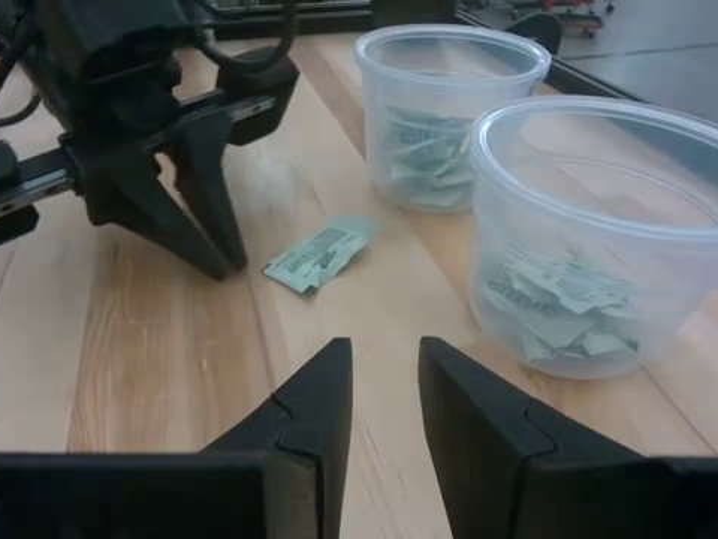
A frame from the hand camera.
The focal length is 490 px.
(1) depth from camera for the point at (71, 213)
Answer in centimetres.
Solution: 29.4 centimetres
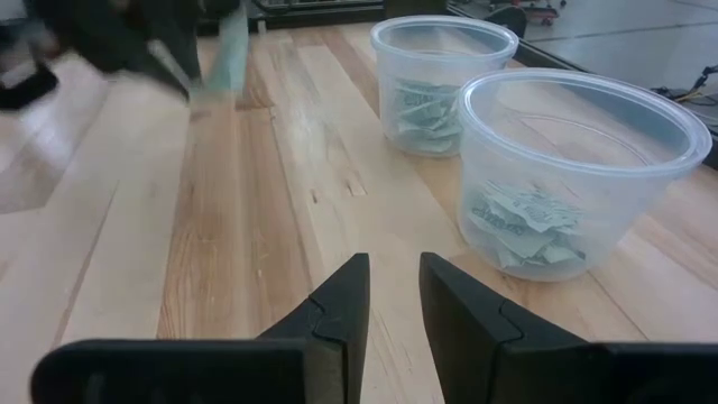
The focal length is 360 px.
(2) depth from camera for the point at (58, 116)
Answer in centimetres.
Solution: 36.1 centimetres
